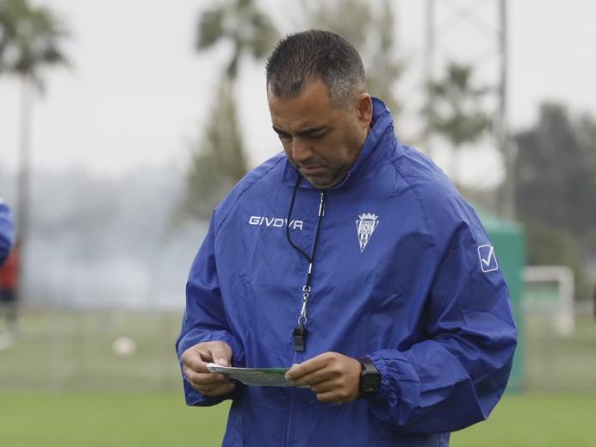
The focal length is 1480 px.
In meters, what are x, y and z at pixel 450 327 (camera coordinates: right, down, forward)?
(0.42, 0.29, 4.11)

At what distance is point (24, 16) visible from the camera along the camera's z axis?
221ft

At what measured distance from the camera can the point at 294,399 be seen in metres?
4.19

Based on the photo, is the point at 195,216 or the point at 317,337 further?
the point at 195,216

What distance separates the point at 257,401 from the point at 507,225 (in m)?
17.7

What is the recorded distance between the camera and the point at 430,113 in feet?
88.6

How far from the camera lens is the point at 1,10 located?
6641 cm

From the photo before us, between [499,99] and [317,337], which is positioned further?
[499,99]

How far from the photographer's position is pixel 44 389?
22.4 meters

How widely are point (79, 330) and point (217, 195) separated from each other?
27522 millimetres

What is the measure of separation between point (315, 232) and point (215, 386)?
0.52 m

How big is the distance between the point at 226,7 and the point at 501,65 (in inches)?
1369

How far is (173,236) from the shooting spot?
62044 mm

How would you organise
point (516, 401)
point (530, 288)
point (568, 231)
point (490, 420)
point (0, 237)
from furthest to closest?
point (568, 231) → point (530, 288) → point (516, 401) → point (490, 420) → point (0, 237)

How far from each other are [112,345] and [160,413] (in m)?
6.04

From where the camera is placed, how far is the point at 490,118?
28107 millimetres

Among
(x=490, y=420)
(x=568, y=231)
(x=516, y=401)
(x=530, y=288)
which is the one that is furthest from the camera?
(x=568, y=231)

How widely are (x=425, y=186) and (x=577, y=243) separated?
6250 centimetres

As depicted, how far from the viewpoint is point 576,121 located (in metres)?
75.1

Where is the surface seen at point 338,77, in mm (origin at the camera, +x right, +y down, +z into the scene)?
(111, -406, 4104)

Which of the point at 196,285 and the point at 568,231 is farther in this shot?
the point at 568,231

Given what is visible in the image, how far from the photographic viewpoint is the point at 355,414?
4.14 metres

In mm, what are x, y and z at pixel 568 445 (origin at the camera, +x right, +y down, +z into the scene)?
(2683, 2213, 14894)
